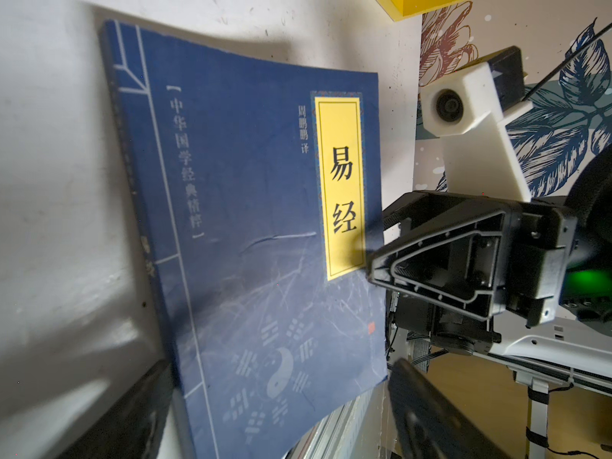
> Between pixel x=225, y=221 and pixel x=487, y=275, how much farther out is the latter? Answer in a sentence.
Behind pixel x=225, y=221, at a greater camera distance, sits pixel x=487, y=275, by 0.064 m.
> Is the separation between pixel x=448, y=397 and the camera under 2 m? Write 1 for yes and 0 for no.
1
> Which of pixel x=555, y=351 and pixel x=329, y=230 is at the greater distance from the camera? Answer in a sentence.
Comparing pixel x=555, y=351 with pixel x=329, y=230, the object at greater depth is pixel x=555, y=351.
